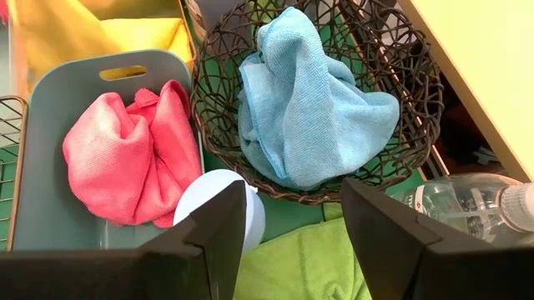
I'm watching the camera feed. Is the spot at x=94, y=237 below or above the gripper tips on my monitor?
below
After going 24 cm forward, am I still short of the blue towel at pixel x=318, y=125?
nope
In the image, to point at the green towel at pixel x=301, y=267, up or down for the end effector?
down
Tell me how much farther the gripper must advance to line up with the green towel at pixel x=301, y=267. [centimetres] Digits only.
18.9
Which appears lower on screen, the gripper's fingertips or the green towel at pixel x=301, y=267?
the green towel at pixel x=301, y=267
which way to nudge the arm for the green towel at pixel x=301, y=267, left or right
right
